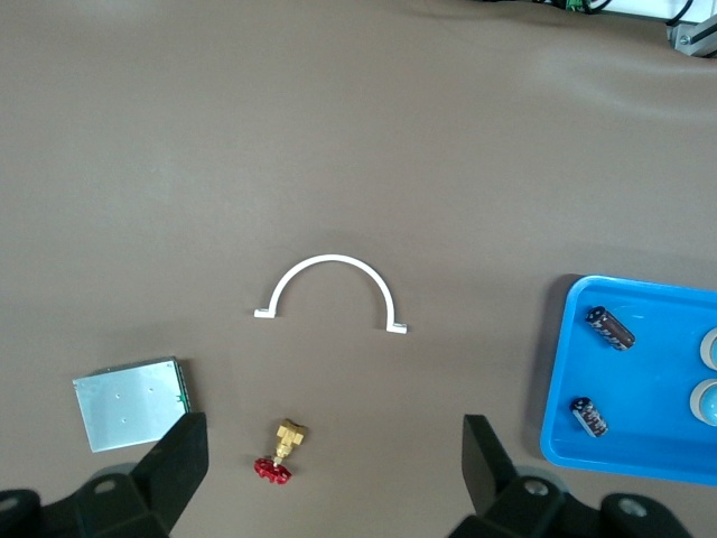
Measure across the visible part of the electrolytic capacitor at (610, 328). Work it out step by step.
Physical size ~ 7.0 cm
Edges: (591, 309), (629, 347)
Size in the image = sqrt((629 - 591)**2 + (347 - 309)**2) = 54 px
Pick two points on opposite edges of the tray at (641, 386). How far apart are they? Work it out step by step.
Physical size ~ 25.8 cm
Edges: (627, 473), (650, 283)
Size in the image = sqrt((650 - 627)**2 + (473 - 283)**2) = 191 px
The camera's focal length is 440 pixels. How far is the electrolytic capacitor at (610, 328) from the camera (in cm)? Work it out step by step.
Distance = focal length * physical size / size in the image = 440 * 7.0 / 54 = 57.0 cm
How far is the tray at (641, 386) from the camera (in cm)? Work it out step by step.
Distance = focal length * physical size / size in the image = 440 * 25.8 / 191 = 59.4 cm
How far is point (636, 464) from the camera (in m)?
0.585
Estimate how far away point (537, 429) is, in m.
0.609
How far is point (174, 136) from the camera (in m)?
0.560
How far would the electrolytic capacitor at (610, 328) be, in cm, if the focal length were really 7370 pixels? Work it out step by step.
Distance = focal length * physical size / size in the image = 7370 * 7.0 / 54 = 955.4 cm
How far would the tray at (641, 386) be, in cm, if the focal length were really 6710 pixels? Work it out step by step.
Distance = focal length * physical size / size in the image = 6710 * 25.8 / 191 = 906.4 cm
